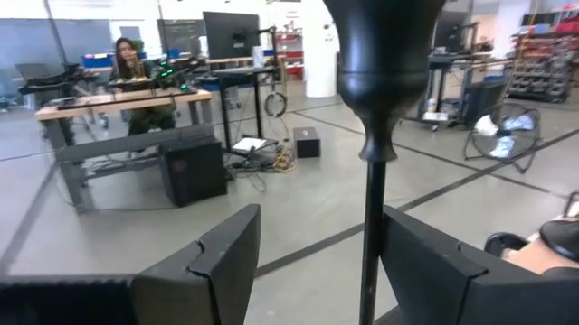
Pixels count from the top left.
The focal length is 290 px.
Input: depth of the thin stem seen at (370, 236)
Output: About 10.1 cm.
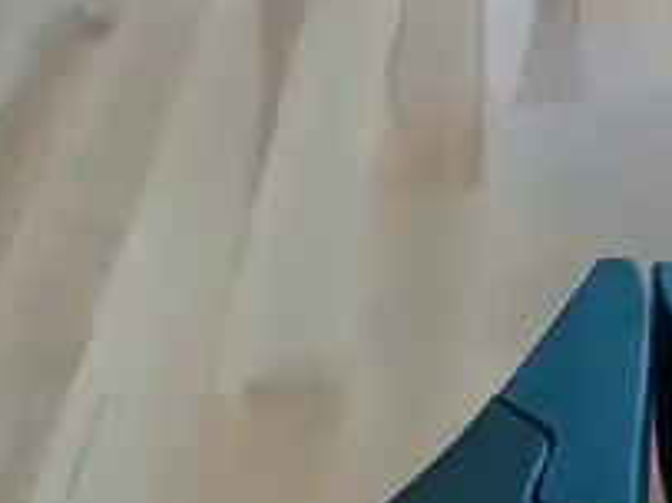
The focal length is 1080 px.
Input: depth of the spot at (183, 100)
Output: About 48.6 cm.
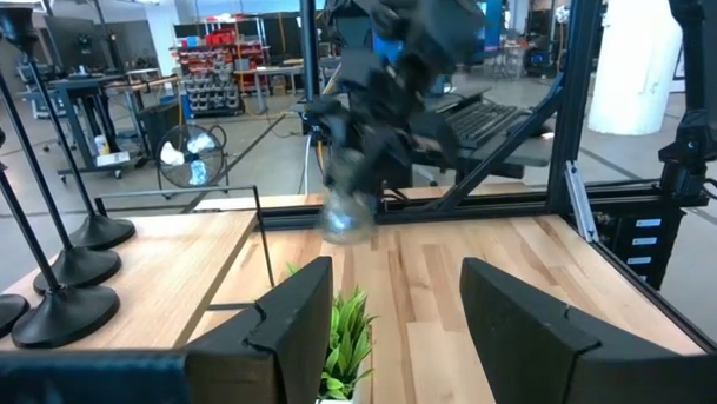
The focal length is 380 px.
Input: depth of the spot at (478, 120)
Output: About 106.0 cm.
